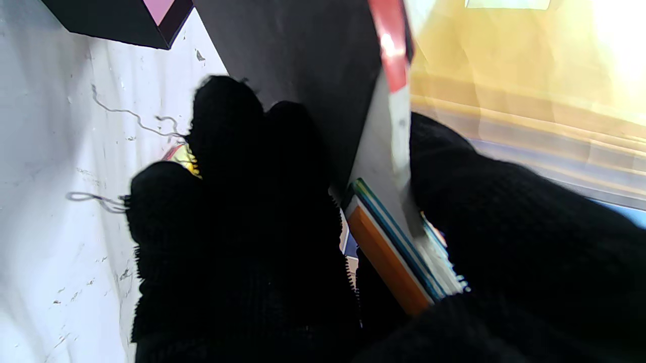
Depth comparison between the surface at (462, 79) and the surface at (108, 279): which is farther?
Answer: the surface at (462, 79)
How far does the surface at (516, 102) sit from the surface at (151, 161) in mm?
Answer: approx. 629 millimeters
Say the depth of the surface at (491, 41). [mm]
Answer: approx. 543 millimeters
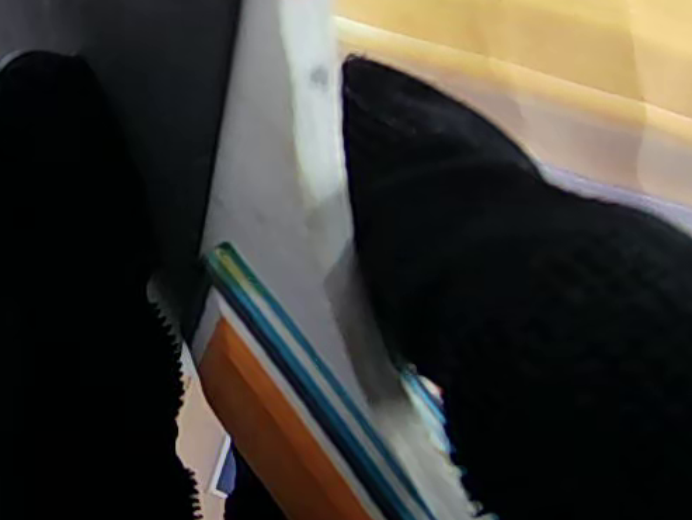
How far does the surface at (663, 191) sit from the surface at (560, 101) in mm?
Answer: approx. 91 millimeters
Say the depth of the surface at (663, 191). [mm]
Answer: approx. 606 millimeters
